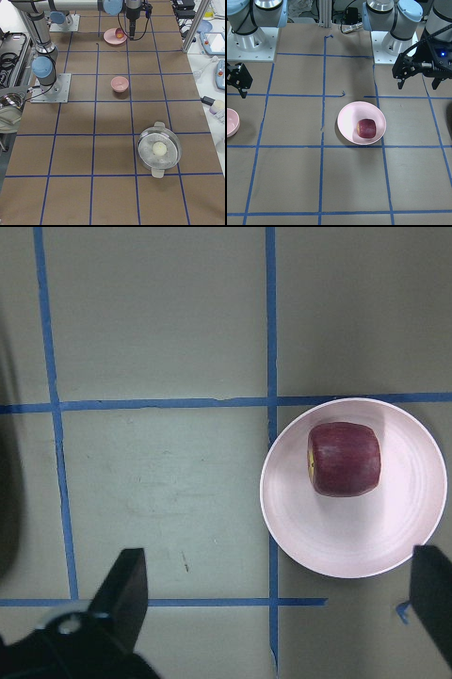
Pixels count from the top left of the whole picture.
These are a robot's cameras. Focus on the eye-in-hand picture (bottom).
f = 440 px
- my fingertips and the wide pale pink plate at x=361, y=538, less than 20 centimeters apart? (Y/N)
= N
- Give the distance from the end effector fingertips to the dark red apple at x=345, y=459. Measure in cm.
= 26.5
